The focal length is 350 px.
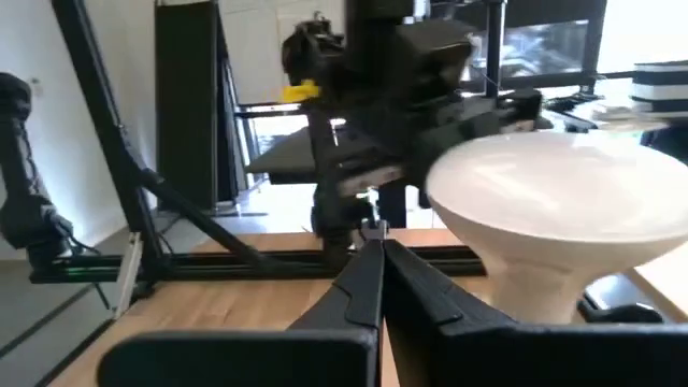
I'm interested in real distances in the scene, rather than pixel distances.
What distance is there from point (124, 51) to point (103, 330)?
9.689 feet

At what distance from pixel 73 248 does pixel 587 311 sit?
3.119 ft

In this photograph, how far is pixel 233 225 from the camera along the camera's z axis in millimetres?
2734

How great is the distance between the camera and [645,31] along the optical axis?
8.918 ft

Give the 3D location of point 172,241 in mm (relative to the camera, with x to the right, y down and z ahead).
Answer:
(-362, 95, 704)

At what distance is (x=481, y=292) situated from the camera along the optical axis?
550mm

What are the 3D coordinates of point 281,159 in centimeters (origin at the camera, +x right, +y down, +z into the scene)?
(-19.7, -9.9, 99.2)

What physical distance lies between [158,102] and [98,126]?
2.575 meters

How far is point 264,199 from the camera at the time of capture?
126.53 inches

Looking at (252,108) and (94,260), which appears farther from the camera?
(252,108)

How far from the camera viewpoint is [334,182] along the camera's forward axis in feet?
0.733

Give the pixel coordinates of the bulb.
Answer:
[559, 210]

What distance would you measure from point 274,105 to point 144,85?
1123 mm

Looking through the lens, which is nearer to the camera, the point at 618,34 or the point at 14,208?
the point at 14,208

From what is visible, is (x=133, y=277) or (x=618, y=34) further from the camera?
(x=618, y=34)

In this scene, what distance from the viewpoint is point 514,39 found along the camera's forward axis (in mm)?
2851

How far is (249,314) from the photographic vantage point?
0.551m

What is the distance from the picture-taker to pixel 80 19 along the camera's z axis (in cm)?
50.6
